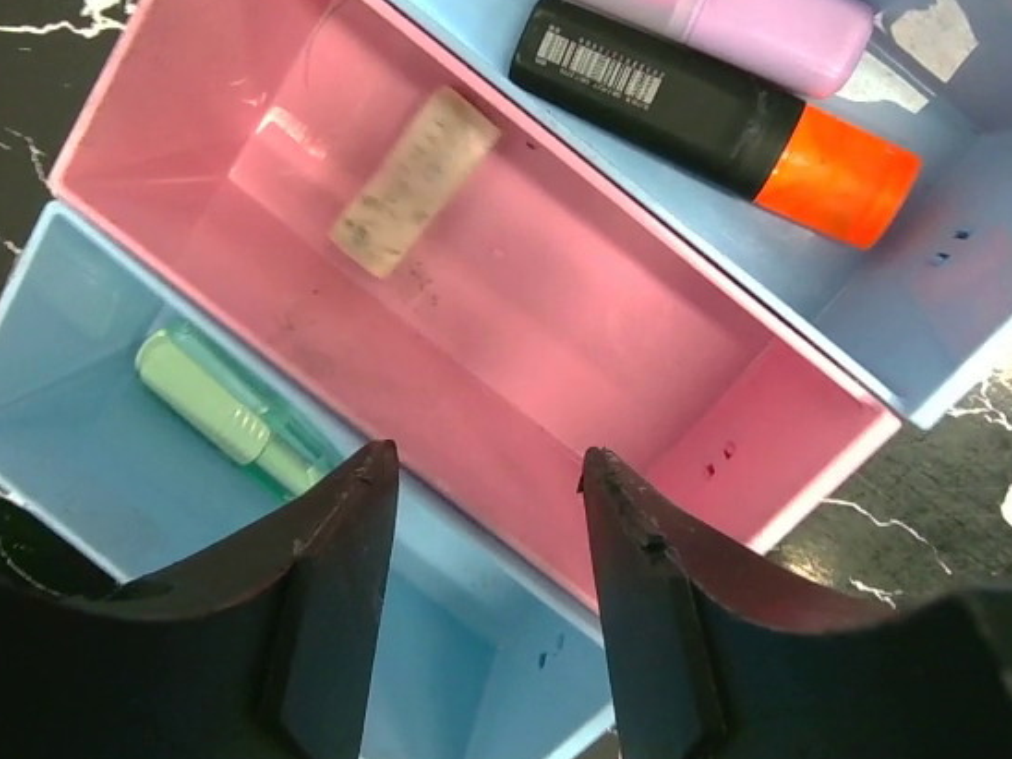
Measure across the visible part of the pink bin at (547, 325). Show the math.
Real size ≈ 16.5 cm
Opposite edges: (131, 25), (776, 540)
Size in pixels = sqrt((776 - 131)^2 + (540 - 25)^2) = 825 px
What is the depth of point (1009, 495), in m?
0.211
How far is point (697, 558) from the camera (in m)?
0.088
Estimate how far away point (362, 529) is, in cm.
11.2
